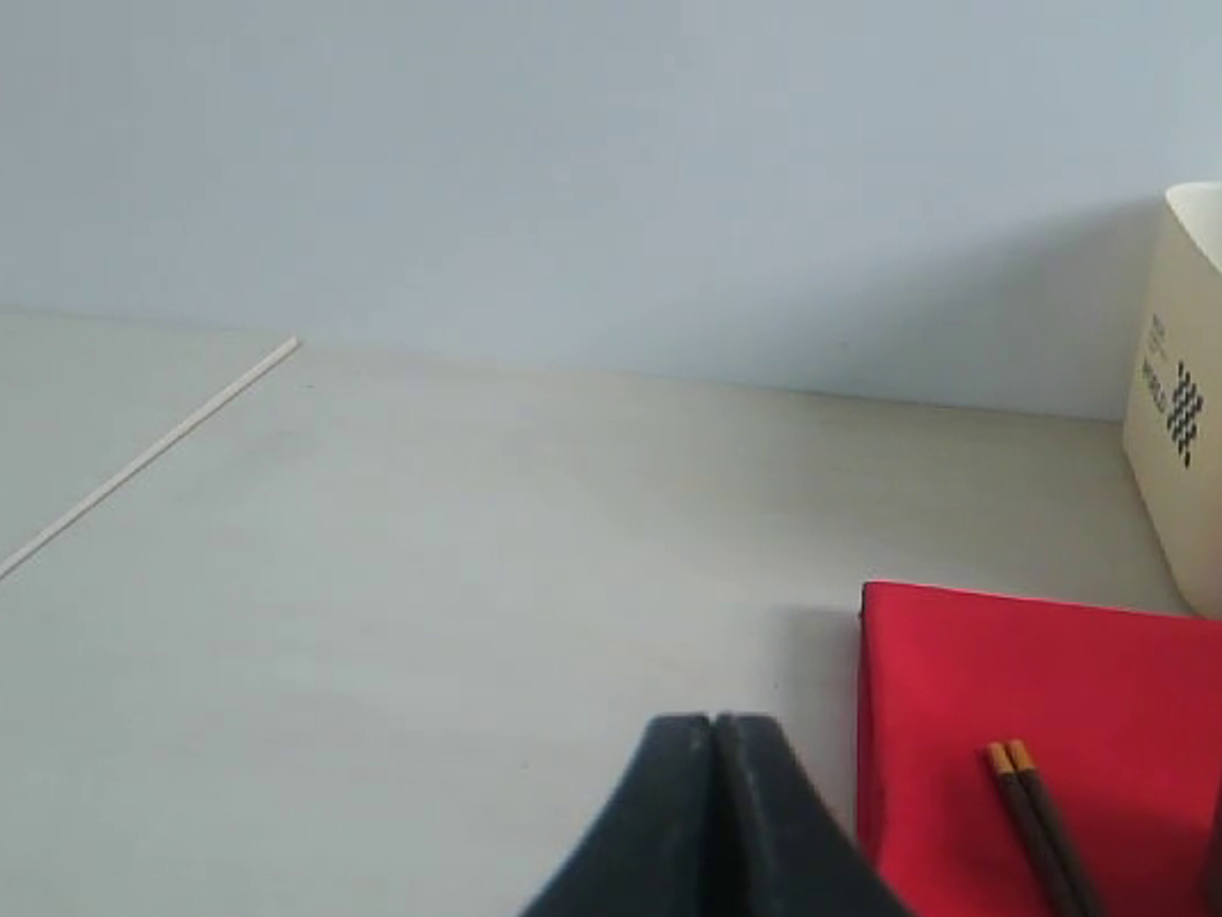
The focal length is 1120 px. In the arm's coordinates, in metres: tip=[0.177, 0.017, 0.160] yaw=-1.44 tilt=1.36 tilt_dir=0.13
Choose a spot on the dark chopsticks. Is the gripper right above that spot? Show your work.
Dark chopsticks: at (1084, 915)
Where the gripper would land: below the image
Gap right in the image ≈ 0.113 m
Gap up in the image ≈ 0.129 m
Image right, in the arm's axes = (cos(yaw), sin(yaw)) = (cos(-1.44), sin(-1.44)) = (0.130, -0.991)
Image up, in the arm's axes = (-sin(yaw), cos(yaw)) = (0.991, 0.130)
Move = gap right × image right + gap up × image up = 0.113 × (0.130, -0.991) + 0.129 × (0.991, 0.130) = (0.143, -0.095) m
New position = tip + move = (0.177, 0.017) + (0.143, -0.095) = (0.320, -0.078) m
Length of the move = √(0.143² + (-0.095)²) = 0.172 m
Lined up (within 0.02 m)? 0.172 ≥ 0.02, so no
